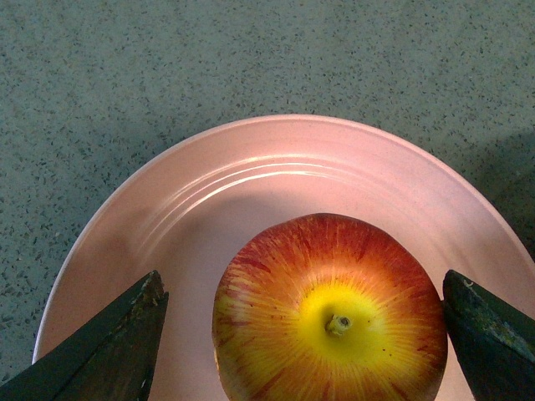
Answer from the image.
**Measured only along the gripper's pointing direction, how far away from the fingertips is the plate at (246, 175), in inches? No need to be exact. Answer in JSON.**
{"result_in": 3}

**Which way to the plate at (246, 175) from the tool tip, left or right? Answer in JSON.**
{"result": "left"}

